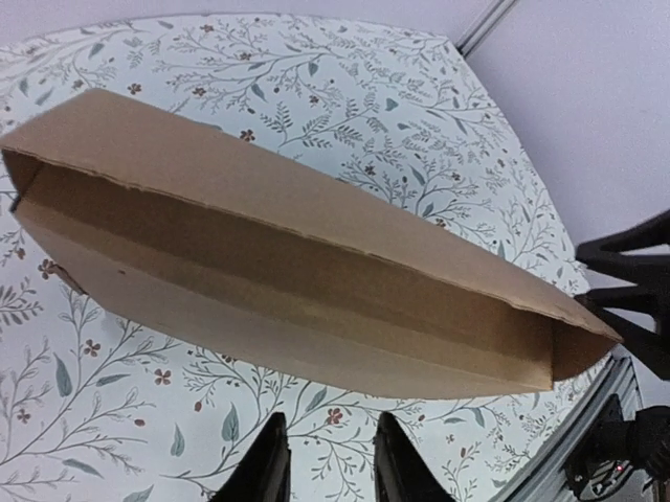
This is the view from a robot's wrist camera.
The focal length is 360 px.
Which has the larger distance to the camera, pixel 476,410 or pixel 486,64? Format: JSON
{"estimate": "pixel 486,64"}
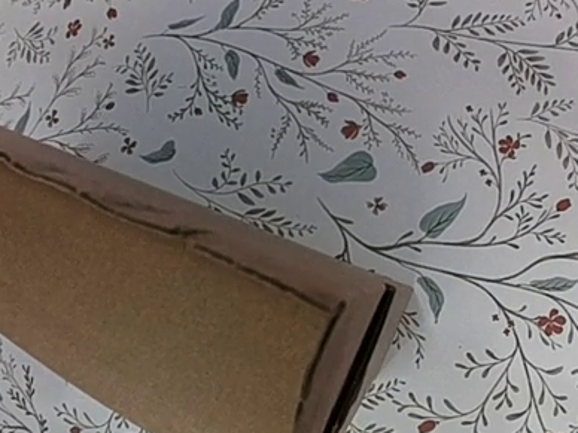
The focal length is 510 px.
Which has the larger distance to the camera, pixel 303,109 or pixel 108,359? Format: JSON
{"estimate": "pixel 303,109"}
